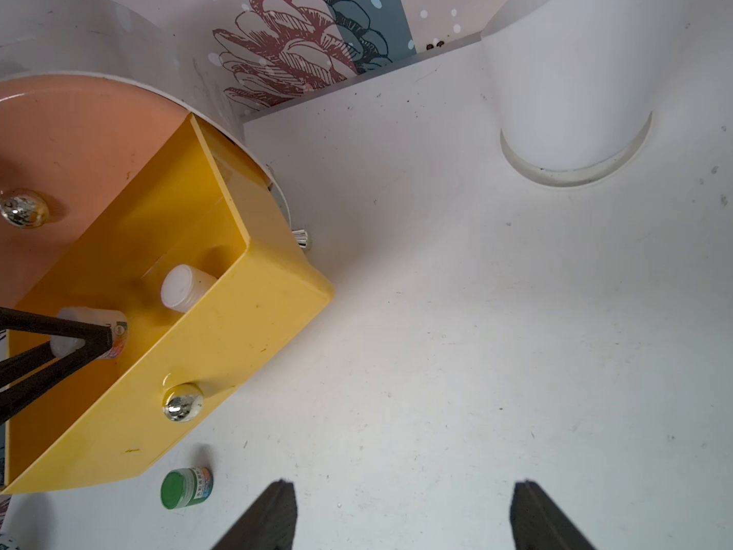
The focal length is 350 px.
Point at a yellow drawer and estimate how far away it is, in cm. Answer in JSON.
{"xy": [88, 449], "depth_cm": 21.6}
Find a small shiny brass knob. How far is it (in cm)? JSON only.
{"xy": [184, 397], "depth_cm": 21.7}
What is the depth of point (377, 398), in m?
0.317
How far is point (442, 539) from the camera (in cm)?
26.4
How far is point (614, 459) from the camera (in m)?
0.236
